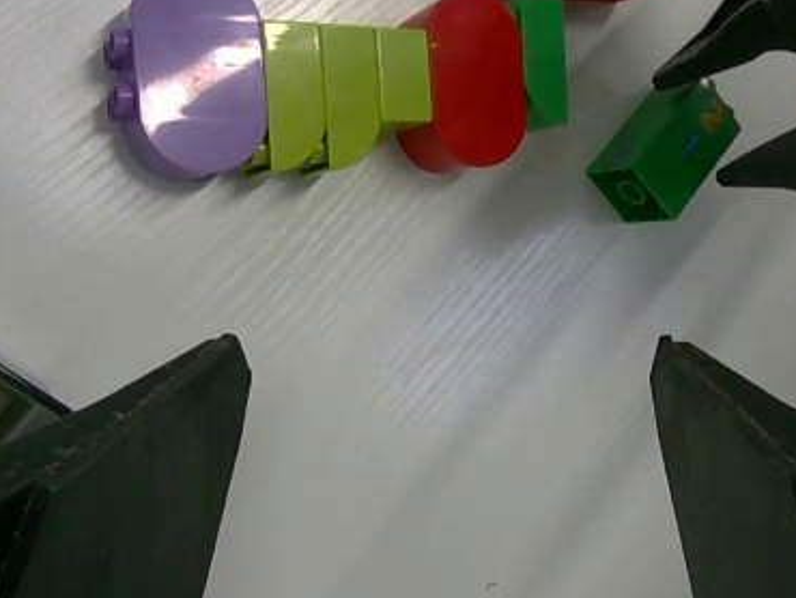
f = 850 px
Suppose the photo fades out column by column, beginning on the right. Is the binned green brick located at (541,13) gone before the middle of the picture? Answer: yes
From the camera's viewpoint, would 'go left of the binned green brick located at (541,13)' be a good hint for finding the small green brick located at (663,153)? Answer: no
Taking the gripper as zero, is the small green brick located at (663,153)'s sideways error toward the camera's left or right? Answer: right
Scanning the photo from top to bottom, do you reach the binned green brick located at (541,13) before the small green brick located at (663,153)? Answer: yes
